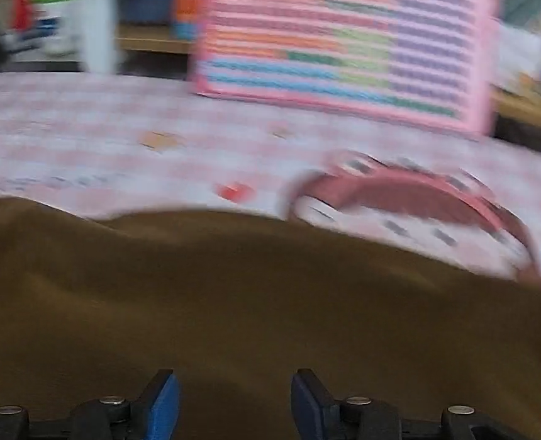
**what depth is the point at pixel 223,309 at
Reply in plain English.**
Roughly 21.8 centimeters.

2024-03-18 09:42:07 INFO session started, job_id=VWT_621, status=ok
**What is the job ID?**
The job ID is VWT_621.

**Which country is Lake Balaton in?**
Lake Balaton is in Hungary.

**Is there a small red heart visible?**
Yes, there is.

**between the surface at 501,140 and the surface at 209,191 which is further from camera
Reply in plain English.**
The surface at 501,140 is the more distant one.

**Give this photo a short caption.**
Brown fabric on a checkered cartoon tablecloth

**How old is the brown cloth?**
Can't tell from the photo.

